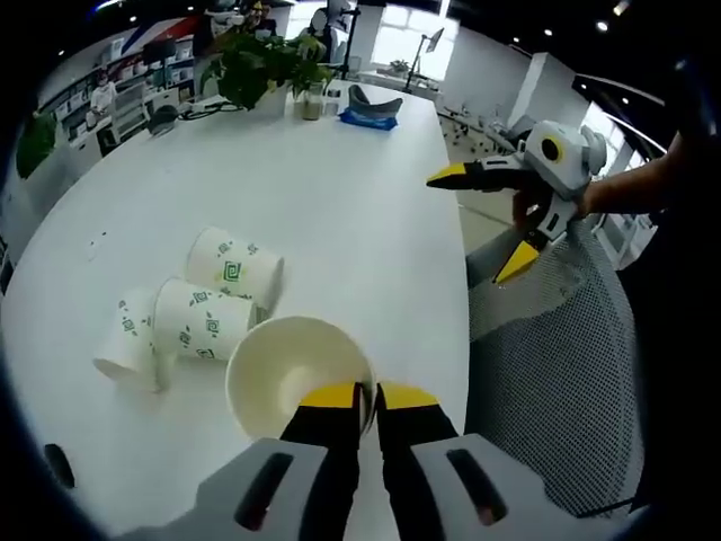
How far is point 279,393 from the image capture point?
114mm

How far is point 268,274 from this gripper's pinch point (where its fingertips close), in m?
0.116

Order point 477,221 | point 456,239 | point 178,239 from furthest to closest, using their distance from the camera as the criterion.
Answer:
point 477,221
point 456,239
point 178,239

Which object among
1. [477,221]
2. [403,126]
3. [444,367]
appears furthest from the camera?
[477,221]

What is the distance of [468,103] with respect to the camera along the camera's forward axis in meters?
3.759

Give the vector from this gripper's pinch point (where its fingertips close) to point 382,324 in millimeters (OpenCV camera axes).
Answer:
(19, 5, 116)

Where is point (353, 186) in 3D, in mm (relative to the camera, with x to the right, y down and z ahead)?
(-22, -141, 388)

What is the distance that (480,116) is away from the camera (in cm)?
348.0

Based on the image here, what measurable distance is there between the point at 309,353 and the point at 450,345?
6.83 inches

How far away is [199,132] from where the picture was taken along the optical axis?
48.3 cm

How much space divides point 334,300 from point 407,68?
4.313 metres

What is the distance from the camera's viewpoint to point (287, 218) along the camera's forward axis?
31.1 centimetres

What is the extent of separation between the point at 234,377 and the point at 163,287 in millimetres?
113

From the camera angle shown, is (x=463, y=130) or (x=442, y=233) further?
(x=463, y=130)

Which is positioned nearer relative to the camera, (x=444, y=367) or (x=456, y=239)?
(x=444, y=367)

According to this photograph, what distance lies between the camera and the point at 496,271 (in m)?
0.298

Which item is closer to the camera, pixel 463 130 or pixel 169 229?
pixel 169 229

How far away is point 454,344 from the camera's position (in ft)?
0.787

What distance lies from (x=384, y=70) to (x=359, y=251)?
4111mm

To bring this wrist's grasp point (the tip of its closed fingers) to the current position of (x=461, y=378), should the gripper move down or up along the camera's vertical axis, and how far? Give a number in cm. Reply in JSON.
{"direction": "down", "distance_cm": 6.2}

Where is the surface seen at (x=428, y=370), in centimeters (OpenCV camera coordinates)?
(6.2, 10.0, 21.7)

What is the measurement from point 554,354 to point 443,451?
22.7cm

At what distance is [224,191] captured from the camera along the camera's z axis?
32.6 centimetres

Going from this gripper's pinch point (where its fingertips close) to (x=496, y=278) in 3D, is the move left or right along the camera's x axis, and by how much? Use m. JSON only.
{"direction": "right", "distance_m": 0.114}

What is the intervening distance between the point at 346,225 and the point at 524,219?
234 millimetres

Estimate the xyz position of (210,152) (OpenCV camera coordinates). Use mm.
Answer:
(-353, -265, 407)

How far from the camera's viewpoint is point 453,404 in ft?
0.645
